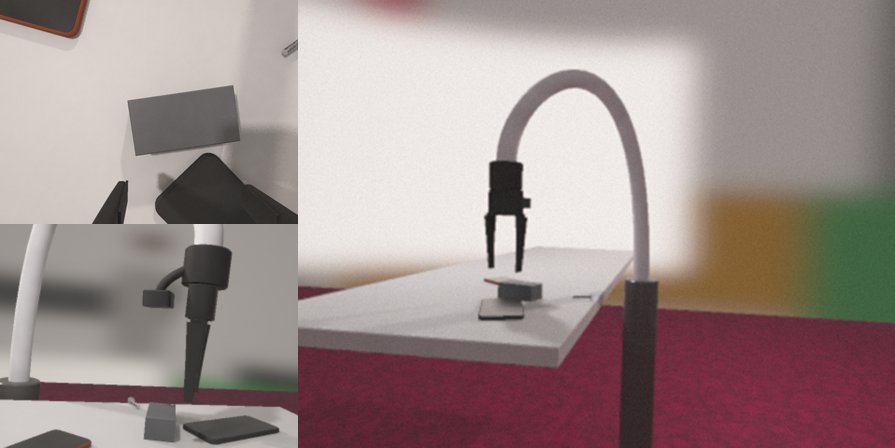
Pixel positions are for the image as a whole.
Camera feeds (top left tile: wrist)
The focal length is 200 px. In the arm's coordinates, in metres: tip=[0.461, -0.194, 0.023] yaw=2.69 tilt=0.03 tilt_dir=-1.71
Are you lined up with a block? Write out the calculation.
Block: at (184, 120)
Where the gripper would land: (172, 163)
Error right in the picture ≈ 0.003 m
Error up in the picture ≈ 0.045 m
Picture right, in the arm's axes = (cos(yaw), sin(yaw)) = (cos(2.69), sin(2.69)) = (-0.900, 0.436)
Picture up, in the arm's axes = (-sin(yaw), cos(yaw)) = (-0.436, -0.900)
Move = error right × picture right + error up × picture up = 0.003 × (-0.900, 0.436) + 0.045 × (-0.436, -0.900) = (-0.022, -0.039) m
Goal = tip + move = (0.461, -0.194) + (-0.022, -0.039) = (0.439, -0.233) m
Length of the move = √((-0.022)² + (-0.039)²) = 0.045 m
Lined up (within 0.02 m)? 0.045 ≥ 0.02, so no
